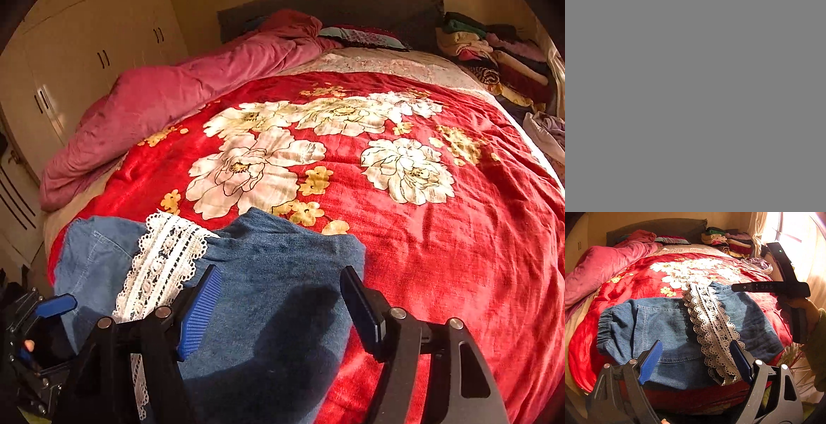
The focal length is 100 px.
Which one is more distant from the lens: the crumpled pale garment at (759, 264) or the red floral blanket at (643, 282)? The crumpled pale garment.
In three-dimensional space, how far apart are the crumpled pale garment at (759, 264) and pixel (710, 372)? About 1.785 m.
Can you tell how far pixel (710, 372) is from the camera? About 0.120 m.
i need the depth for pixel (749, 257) About 1.493 m.
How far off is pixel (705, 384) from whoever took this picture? About 0.111 m.
